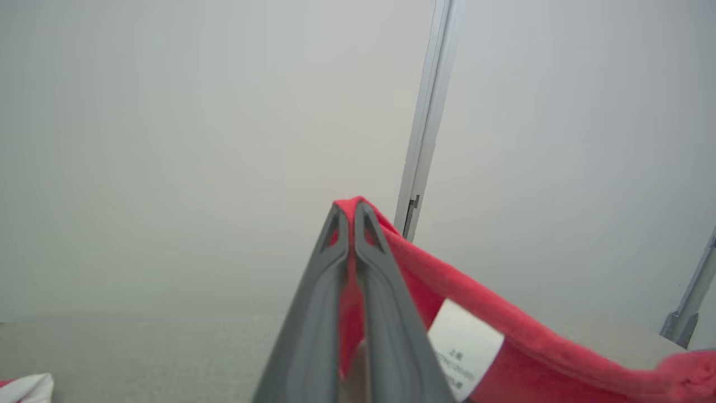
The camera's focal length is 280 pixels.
**Is pixel [571, 234] farther from the camera than pixel [398, 80]? (yes/no)**
Yes

**Depth of pixel [540, 233] from the viewer, in centimetres? Digits only.**
59.4

**What distance is pixel [261, 37] from the camera at, in centimetres? Digits only.**
39.3

**What's the additional depth of pixel [232, 271] compared with pixel [319, 80], in centimetres? Digits only.**
8.4

